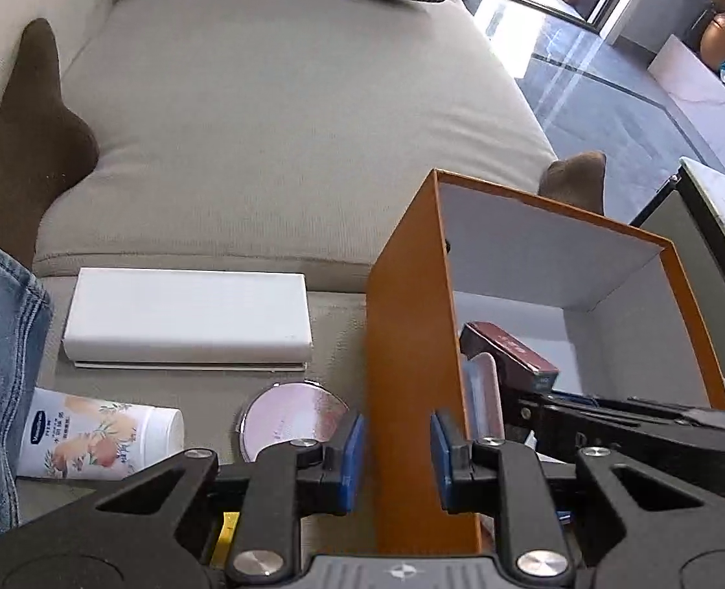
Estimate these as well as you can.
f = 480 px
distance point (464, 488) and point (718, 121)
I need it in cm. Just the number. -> 270.8
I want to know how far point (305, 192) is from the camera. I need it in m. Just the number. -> 0.388
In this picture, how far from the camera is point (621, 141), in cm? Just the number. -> 169.6
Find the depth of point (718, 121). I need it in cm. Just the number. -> 188.5
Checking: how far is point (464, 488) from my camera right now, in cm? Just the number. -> 9.3
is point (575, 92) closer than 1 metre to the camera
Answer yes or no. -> no
